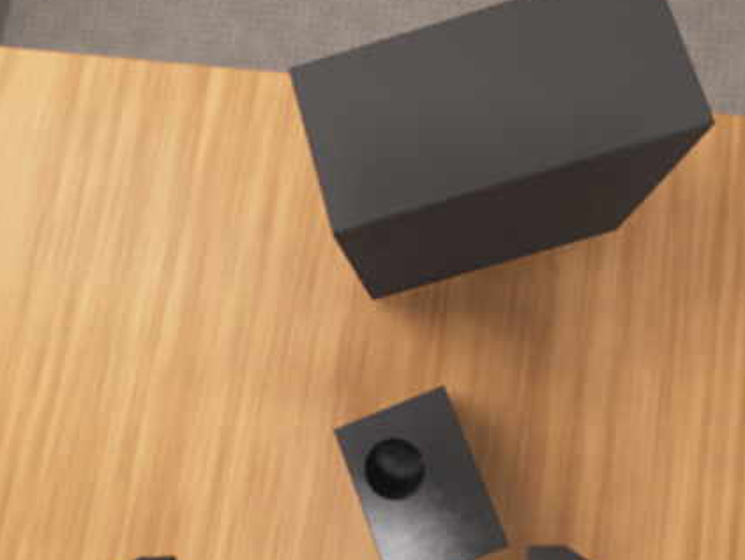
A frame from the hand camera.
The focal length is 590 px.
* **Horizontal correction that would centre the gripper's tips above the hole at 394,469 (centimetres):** 0.7
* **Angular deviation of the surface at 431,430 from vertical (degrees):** 90
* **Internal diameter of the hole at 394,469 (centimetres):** 2.2
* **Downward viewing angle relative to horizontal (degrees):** 75
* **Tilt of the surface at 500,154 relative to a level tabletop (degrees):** 0
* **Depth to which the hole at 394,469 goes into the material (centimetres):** 2.5
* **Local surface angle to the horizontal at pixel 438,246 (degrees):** 90
